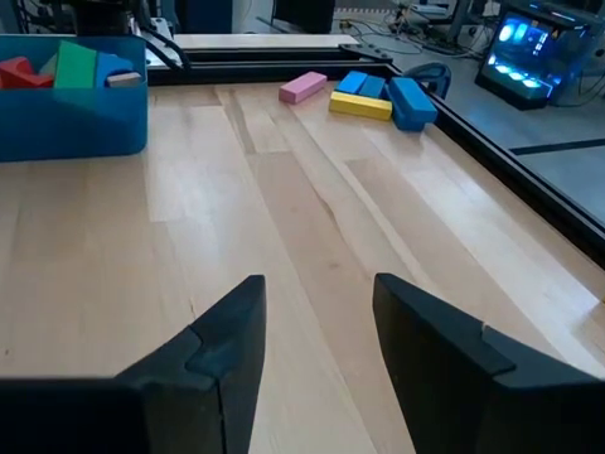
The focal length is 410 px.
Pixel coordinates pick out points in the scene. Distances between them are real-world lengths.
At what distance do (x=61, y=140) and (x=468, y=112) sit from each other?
2.654 m

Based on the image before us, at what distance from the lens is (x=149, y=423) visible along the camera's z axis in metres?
0.035

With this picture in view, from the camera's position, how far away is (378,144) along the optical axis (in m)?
0.439

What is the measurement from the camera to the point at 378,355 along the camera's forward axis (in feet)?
0.806

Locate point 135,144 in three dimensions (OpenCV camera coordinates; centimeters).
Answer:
(-15.2, -7.5, 36.1)

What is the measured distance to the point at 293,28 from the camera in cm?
343.9

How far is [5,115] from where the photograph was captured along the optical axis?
0.994ft

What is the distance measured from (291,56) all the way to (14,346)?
1.594 feet

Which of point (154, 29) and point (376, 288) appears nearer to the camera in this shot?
point (376, 288)

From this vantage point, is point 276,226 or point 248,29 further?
point 248,29

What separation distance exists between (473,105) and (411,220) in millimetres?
2662

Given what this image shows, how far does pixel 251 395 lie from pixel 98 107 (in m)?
0.317

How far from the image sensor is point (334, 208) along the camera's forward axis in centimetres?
34.6

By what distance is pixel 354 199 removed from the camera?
14.13 inches

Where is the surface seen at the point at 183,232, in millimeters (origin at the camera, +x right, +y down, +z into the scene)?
(-89, 4, 299)

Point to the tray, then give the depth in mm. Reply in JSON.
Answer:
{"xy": [40, 126], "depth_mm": 318}

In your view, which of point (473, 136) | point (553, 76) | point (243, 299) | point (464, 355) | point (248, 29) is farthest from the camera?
point (248, 29)

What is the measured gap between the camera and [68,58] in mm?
320
